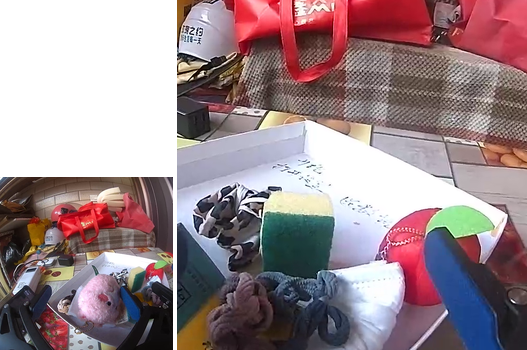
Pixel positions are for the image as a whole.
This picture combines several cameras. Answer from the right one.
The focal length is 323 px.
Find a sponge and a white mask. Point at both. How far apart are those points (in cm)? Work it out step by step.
Sponge: pixel (297, 231), depth ~ 18.1 cm
White mask: pixel (361, 309), depth ~ 14.5 cm
Gap in the image plane ~ 4.7 cm
Depth gap = 18.1 - 14.5 = 3.6 cm
Straight-line distance = sqrt(gap in the image plane**2 + depth gap**2) = sqrt(4.7**2 + 3.6**2) = 5.9 cm
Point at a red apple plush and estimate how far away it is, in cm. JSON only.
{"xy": [414, 261], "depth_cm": 16.9}
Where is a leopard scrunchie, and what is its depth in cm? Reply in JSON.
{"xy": [231, 210], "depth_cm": 22.3}
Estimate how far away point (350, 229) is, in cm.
26.2
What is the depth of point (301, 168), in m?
0.35
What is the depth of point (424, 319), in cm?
17.3
